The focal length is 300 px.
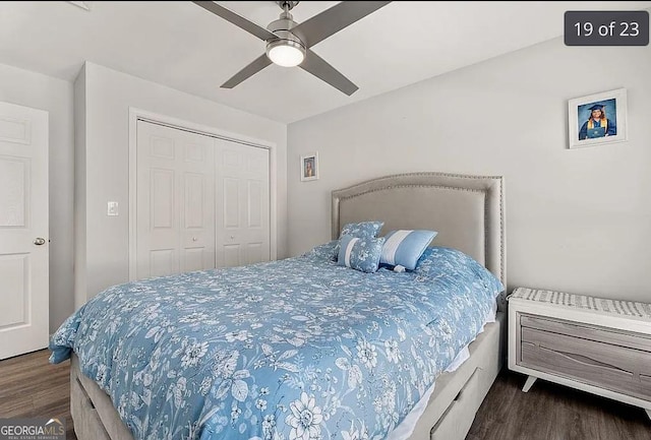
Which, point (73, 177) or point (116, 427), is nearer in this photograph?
point (116, 427)

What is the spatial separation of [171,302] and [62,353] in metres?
0.82

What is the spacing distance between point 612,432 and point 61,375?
3339 millimetres

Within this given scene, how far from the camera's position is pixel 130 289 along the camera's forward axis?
1.54 metres

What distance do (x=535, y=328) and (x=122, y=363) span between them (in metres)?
2.14

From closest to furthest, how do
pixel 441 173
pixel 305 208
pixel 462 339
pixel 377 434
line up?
pixel 377 434
pixel 462 339
pixel 441 173
pixel 305 208

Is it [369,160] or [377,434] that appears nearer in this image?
[377,434]

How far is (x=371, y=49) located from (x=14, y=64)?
119 cm

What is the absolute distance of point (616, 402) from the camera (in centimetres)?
175

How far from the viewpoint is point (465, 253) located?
2.27m

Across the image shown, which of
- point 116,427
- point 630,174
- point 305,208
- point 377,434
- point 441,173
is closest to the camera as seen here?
point 377,434

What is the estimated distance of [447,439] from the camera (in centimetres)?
121

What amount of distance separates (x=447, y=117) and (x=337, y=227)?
146 centimetres

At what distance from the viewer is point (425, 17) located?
1.42 feet

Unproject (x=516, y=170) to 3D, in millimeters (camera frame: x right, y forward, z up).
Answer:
(1391, 2174, 364)

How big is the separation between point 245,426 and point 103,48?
91cm

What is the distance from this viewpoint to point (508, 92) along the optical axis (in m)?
2.19

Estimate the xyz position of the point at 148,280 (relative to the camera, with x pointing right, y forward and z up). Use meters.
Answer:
(-1.03, 1.74, -0.36)

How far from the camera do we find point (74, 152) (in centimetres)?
272

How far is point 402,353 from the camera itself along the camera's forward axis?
1075mm

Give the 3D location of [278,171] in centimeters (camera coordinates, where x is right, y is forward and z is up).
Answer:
(-60, 380, 62)

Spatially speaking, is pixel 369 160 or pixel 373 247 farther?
pixel 369 160

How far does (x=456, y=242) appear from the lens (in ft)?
7.64
